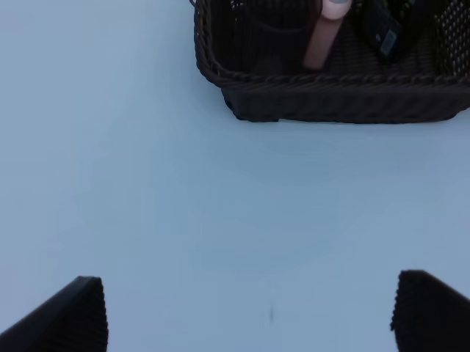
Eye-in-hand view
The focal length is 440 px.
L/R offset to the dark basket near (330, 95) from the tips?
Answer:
Roughly 7.4 centimetres right.
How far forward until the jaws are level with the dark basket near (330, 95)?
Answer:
Around 26.2 centimetres forward.
